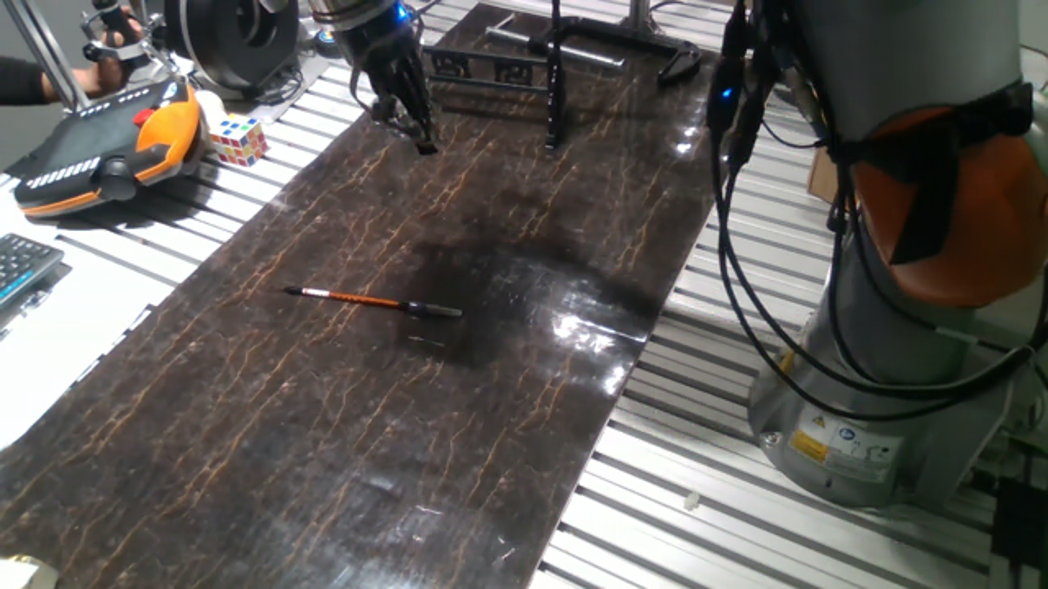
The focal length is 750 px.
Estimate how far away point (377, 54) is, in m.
0.72
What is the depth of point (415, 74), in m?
0.78
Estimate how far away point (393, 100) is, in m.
0.76
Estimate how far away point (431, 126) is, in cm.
82.7
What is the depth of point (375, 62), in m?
0.72
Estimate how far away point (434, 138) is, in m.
0.84
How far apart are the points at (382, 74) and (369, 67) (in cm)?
1.4
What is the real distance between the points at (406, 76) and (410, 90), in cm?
1.6
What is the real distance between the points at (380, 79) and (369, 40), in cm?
4.2
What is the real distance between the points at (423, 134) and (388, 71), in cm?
9.0
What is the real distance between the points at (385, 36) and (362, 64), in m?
0.04
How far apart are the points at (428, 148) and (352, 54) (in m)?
0.14
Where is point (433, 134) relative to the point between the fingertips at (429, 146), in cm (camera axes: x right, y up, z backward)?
0.4, 1.2, 0.5
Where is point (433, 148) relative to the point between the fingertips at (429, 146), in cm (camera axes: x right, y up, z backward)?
0.5, -0.4, 1.4
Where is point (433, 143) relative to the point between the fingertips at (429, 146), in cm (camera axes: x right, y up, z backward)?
0.6, 0.0, 1.9
